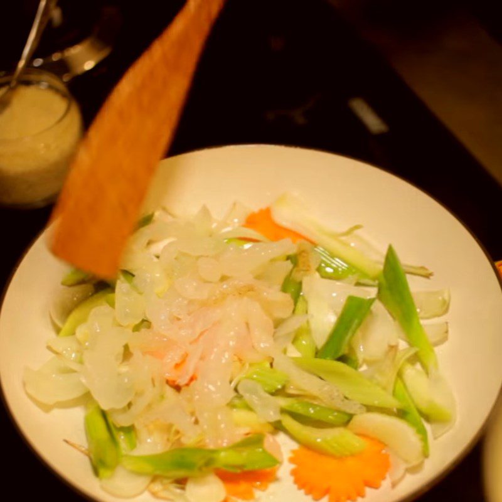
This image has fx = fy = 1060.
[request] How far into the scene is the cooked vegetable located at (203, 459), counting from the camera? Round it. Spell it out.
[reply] Forty-eight centimetres
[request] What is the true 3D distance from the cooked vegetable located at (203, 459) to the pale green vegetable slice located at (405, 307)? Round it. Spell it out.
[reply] Fourteen centimetres
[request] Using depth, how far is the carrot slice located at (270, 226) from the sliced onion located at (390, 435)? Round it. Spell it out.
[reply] Sixteen centimetres
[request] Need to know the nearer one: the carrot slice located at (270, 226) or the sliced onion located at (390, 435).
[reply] The sliced onion
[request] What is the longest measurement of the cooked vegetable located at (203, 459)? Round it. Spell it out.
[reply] Seven centimetres
